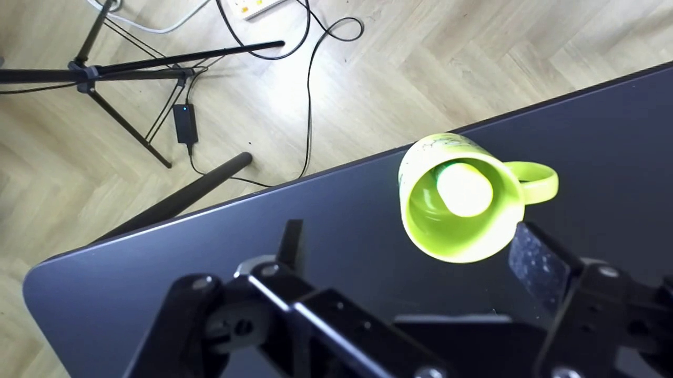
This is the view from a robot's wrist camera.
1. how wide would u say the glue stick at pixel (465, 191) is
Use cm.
3.1
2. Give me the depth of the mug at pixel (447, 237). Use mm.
312
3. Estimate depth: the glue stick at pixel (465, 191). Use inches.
9.8
